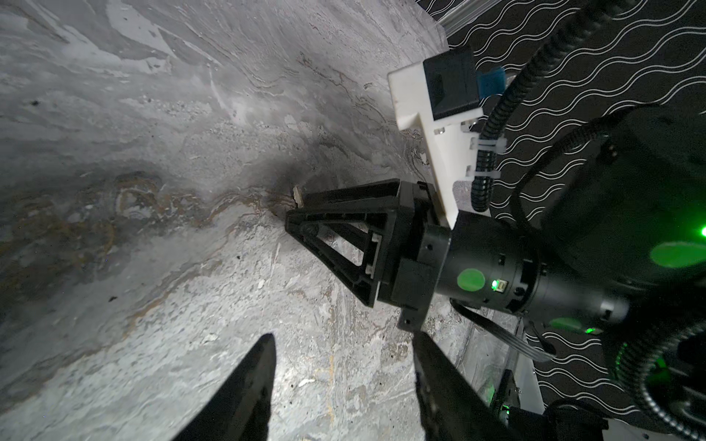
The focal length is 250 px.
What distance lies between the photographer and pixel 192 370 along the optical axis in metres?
0.138

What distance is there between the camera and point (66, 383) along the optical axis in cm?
10.6

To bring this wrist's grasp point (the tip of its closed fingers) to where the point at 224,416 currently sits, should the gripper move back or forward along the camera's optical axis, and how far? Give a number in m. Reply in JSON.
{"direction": "back", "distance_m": 0.032}

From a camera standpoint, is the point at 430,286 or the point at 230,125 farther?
the point at 230,125

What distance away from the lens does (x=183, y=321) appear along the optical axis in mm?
139

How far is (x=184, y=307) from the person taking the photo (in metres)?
0.140

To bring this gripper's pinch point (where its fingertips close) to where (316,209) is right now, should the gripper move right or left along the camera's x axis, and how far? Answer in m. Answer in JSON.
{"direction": "left", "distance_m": 0.020}

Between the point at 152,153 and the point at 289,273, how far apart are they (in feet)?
0.374

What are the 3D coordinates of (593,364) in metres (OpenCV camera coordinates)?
(0.561, 0.337, 0.562)

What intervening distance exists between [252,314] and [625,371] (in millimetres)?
222

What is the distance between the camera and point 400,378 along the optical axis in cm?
26.3

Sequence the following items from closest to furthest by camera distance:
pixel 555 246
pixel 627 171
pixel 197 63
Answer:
pixel 627 171 < pixel 555 246 < pixel 197 63

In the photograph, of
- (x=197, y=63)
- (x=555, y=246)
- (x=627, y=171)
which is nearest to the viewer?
(x=627, y=171)

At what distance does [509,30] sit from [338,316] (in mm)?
727

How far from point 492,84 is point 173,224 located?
0.644ft

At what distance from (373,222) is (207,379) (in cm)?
12.9

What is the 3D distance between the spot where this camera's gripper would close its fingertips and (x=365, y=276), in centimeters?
6.7

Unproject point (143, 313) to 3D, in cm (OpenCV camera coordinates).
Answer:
(-10.6, 5.2, 12.8)

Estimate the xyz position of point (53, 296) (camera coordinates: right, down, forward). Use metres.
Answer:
(-0.129, 0.037, 0.108)

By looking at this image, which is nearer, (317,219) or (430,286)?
(430,286)

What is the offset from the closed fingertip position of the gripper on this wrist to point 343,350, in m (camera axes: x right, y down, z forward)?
(-0.002, 0.066, 0.121)

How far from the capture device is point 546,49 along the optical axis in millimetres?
111

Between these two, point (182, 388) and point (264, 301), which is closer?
point (182, 388)

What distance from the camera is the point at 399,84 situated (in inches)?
5.43

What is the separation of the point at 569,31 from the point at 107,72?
0.745 ft

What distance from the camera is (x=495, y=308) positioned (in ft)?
0.512

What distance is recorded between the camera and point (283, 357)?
176 mm
